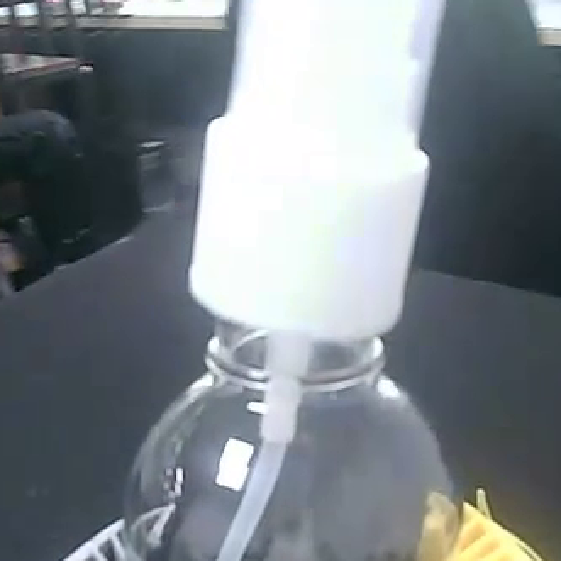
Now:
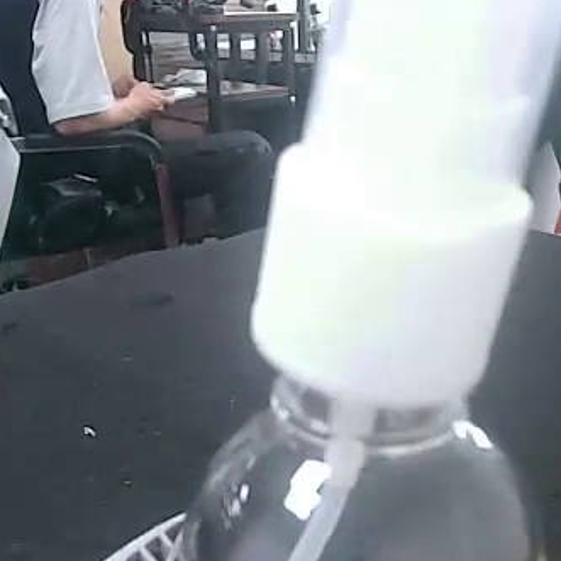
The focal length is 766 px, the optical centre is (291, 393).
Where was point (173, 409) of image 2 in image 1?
out of view
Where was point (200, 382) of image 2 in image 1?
[5, 453]
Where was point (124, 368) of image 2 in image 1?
out of view
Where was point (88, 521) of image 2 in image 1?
out of view
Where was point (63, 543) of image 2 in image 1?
out of view
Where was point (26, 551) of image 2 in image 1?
out of view
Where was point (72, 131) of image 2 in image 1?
out of view
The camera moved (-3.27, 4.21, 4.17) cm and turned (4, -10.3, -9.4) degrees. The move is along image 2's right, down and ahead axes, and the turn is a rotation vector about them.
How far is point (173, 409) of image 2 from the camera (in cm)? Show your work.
Match in image 1: out of view, so can't triangulate
Depth by eye: about 31.3 cm
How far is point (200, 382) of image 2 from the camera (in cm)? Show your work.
Match in image 1: (5, 453)
Lens distortion: small
Without the rotation = (5, 453) rotated by (-4, 10.3, 9.4) degrees = (142, 468)
Parallax in y = 468 - 382 = 86 px
Pixels from centre = 468 - 393 = 75 px
Depth = (focal length * move down - pixels from centre * move ahead) / parallax = (766 * 4.21 - 75 * 4.17) / 86 = (3224.86 - 312.75) / 86 = 2912.11 / 86 = 33.9 cm
